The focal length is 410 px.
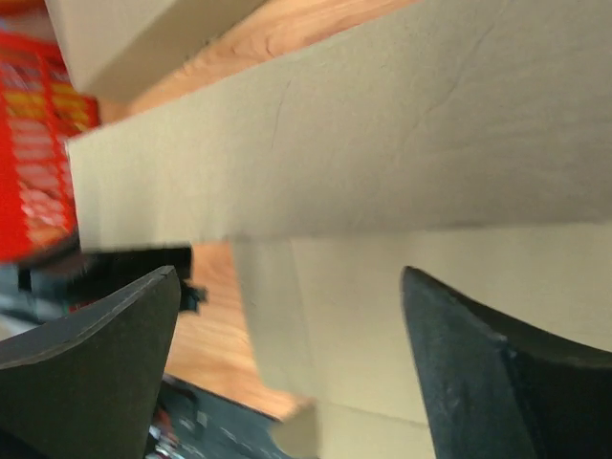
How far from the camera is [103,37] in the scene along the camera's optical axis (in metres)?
0.371

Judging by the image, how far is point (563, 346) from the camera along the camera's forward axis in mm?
79

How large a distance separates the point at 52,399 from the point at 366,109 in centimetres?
11.3

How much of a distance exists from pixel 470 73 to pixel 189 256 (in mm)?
209

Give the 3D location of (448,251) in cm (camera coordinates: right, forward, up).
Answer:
(10.1, 29.5, -1.5)

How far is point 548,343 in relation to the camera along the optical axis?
0.080 metres

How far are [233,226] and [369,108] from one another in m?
0.072

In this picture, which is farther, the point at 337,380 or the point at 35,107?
the point at 35,107

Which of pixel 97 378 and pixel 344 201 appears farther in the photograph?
pixel 344 201

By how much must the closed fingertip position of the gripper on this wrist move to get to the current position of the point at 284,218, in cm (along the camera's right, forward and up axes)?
(0.4, 0.6, 2.1)

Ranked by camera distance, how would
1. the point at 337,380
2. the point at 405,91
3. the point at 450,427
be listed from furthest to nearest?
1. the point at 337,380
2. the point at 405,91
3. the point at 450,427

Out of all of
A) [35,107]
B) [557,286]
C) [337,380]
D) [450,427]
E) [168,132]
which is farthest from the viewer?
[35,107]

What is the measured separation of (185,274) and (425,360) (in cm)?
18.2

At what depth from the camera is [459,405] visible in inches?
3.89

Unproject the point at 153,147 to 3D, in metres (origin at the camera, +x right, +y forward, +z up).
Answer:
(-0.070, 0.185, 0.038)

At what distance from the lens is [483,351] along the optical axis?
86mm

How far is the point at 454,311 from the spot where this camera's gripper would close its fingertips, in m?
0.068

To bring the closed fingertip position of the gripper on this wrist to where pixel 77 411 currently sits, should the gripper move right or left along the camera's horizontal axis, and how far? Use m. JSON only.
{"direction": "left", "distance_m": 0.033}

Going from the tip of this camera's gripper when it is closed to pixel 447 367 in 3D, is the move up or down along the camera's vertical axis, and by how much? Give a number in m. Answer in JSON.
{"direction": "down", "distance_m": 0.018}

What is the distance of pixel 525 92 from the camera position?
110mm

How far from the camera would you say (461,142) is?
12.0 centimetres

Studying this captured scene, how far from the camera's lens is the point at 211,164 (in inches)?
6.67

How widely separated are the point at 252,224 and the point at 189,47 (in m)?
0.285

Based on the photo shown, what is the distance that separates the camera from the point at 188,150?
175mm

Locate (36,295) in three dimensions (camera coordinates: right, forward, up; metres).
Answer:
(-0.131, 0.193, -0.032)

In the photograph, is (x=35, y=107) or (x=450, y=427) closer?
(x=450, y=427)

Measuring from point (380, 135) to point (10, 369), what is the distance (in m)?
0.112
